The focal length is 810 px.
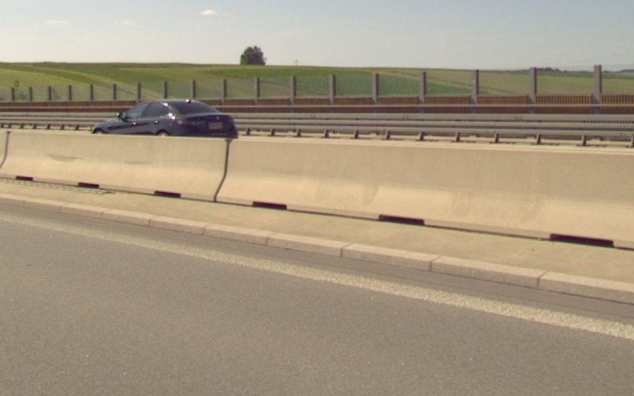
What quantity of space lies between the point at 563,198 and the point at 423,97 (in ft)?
62.6

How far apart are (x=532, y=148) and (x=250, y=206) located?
1543 centimetres

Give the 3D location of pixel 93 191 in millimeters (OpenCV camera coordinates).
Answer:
(-3382, -114, 12481)

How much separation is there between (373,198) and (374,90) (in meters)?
19.0

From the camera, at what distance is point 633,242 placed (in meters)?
6.91

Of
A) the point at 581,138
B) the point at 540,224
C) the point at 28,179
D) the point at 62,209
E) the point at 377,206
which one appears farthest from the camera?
the point at 581,138

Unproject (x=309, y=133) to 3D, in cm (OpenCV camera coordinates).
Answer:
(-15, -131, 1669)

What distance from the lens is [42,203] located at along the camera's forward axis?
1241 centimetres

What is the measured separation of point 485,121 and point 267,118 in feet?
31.4

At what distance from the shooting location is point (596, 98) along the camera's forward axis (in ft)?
72.8

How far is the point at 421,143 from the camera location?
24683mm

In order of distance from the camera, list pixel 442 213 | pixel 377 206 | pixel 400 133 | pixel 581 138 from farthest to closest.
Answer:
pixel 400 133 → pixel 581 138 → pixel 377 206 → pixel 442 213

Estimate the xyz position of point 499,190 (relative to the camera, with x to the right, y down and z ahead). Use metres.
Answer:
(1.79, -0.08, 7.91)

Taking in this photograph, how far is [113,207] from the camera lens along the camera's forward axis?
450 inches

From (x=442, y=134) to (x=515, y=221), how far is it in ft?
54.5

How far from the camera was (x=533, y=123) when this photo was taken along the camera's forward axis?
23.6 m

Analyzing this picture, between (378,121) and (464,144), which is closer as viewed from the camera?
(464,144)

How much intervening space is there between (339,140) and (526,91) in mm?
8791

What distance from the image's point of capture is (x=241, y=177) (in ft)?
34.2

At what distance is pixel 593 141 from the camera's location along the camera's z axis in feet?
68.7

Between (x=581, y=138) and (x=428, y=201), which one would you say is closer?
(x=428, y=201)

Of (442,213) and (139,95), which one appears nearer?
(442,213)

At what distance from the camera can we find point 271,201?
998 centimetres
